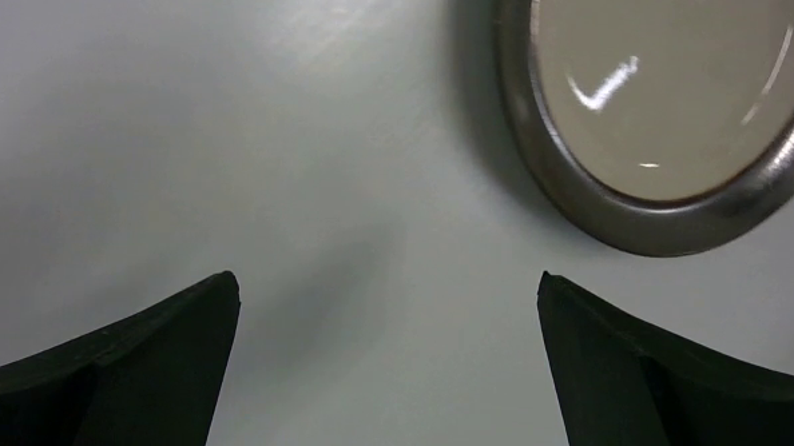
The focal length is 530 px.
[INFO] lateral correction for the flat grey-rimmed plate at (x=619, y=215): right
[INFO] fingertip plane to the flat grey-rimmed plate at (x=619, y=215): 8.5 cm
